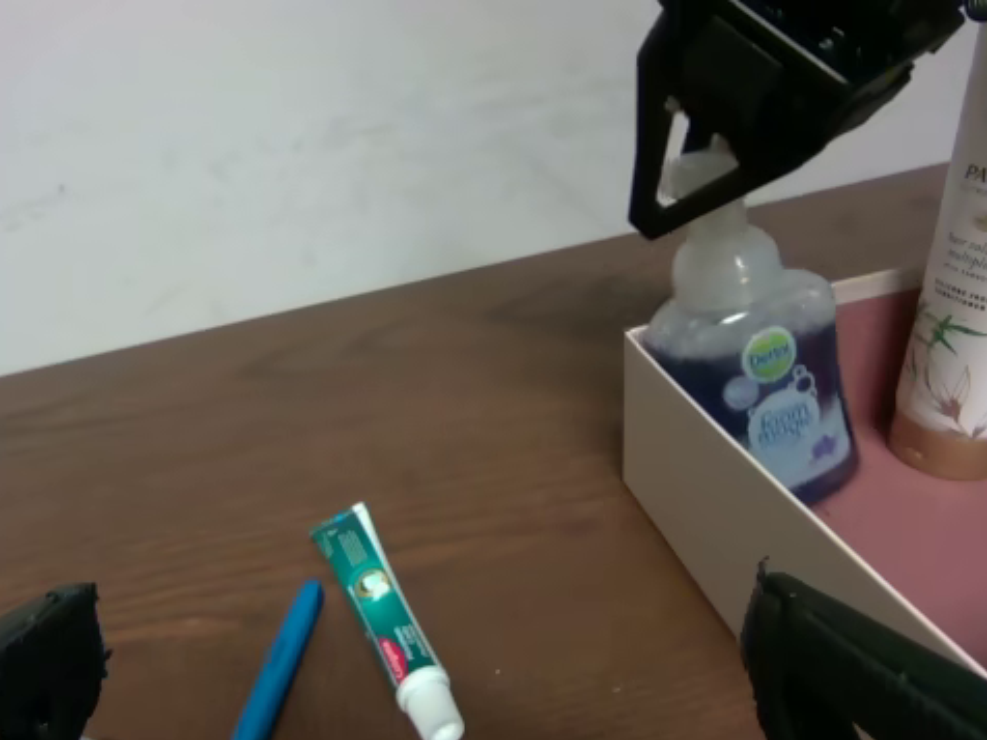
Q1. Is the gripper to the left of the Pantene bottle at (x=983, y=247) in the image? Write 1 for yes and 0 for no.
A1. 1

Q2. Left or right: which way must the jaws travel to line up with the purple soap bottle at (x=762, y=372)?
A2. right

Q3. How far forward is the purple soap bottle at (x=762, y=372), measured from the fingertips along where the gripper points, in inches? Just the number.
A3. 6.8

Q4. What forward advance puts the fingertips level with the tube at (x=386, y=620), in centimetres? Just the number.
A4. 13.7

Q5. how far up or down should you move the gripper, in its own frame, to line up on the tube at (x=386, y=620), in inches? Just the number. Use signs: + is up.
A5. -5.7

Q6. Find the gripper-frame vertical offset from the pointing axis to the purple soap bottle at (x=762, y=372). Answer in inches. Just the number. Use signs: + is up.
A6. -1.8

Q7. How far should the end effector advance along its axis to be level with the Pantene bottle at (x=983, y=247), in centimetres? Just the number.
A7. 19.9

